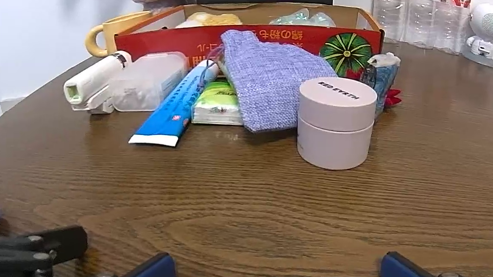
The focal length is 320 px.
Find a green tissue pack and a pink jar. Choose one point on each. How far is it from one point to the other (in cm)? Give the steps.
Green tissue pack: at (215, 101), depth ~ 26.6 cm
Pink jar: at (336, 126), depth ~ 19.8 cm
Offset across the image ~ 9.9 cm
Depth offset = 26.6 - 19.8 = 6.8 cm
Straight-line distance = sqrt(offset across the image**2 + depth offset**2) = sqrt(9.9**2 + 6.8**2) = 12.0 cm
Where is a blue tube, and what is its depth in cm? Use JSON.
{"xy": [173, 112], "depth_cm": 26.6}
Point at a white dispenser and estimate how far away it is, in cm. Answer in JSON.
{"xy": [88, 84], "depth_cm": 26.1}
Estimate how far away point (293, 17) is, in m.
0.47
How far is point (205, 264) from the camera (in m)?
0.16
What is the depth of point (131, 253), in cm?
16.0
